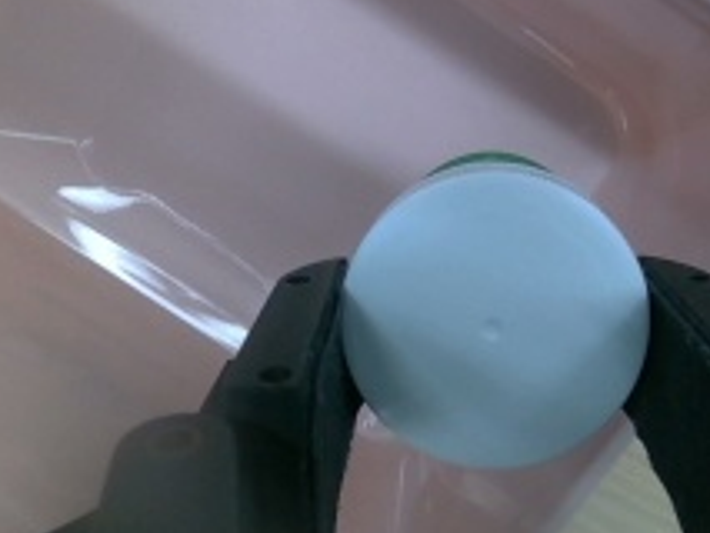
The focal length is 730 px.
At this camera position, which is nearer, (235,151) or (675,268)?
(675,268)

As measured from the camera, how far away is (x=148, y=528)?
59 mm

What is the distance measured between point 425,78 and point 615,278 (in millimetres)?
162

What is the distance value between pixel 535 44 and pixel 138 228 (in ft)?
0.488

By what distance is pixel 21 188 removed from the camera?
10.46 inches

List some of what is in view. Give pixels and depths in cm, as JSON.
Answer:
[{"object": "box", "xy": [55, 124], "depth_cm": 25.9}]

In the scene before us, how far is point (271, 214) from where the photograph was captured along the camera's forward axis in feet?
0.832

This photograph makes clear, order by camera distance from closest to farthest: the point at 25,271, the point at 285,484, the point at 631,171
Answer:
the point at 285,484 → the point at 631,171 → the point at 25,271

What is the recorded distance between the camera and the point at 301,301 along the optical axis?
9.2cm

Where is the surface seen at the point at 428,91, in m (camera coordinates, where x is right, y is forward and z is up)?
(0.025, 0.237, 0.057)

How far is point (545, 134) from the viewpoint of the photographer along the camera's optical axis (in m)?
0.234

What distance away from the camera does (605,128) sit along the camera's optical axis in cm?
23.0

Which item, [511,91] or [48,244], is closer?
[511,91]

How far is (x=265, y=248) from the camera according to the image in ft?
0.841

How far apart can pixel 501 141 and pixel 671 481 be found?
0.168 metres

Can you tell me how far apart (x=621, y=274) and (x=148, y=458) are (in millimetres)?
58

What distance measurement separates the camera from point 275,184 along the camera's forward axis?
0.824 feet

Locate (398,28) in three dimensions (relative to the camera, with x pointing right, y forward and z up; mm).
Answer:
(15, 234, 77)
